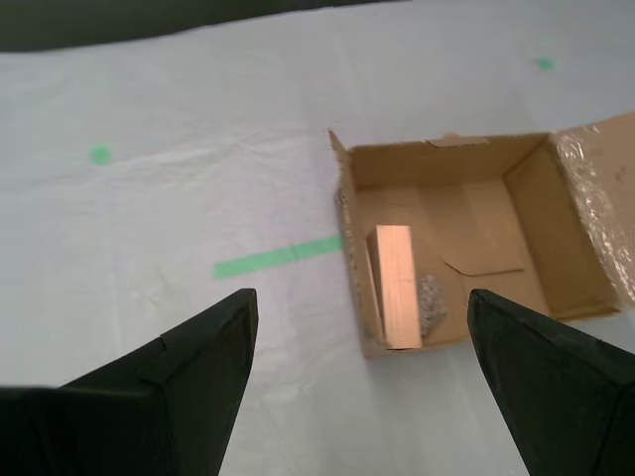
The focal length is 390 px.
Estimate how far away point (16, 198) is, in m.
0.449
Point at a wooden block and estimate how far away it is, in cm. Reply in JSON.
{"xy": [389, 242], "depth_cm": 40.1}
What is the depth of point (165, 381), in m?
0.058
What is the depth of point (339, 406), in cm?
41.0
